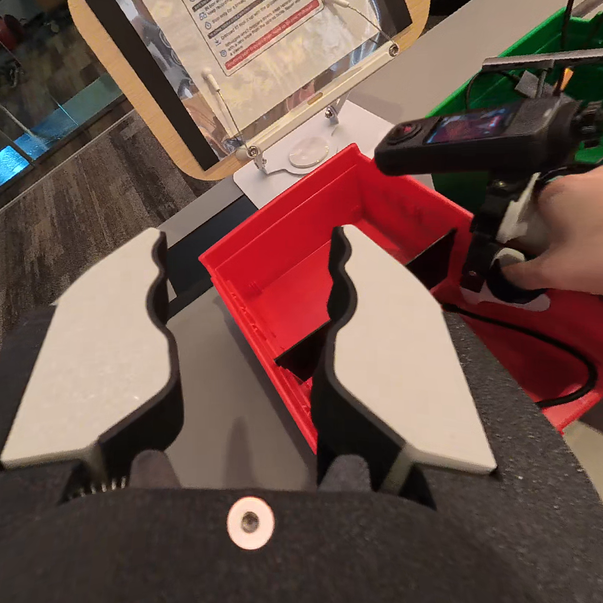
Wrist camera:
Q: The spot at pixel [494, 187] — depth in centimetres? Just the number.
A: 25
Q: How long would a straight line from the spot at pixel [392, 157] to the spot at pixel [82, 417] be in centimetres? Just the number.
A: 27
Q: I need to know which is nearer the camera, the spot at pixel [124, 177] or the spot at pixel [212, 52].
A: spot at pixel [212, 52]
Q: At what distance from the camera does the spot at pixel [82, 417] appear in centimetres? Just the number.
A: 6
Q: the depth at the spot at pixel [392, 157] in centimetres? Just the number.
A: 28
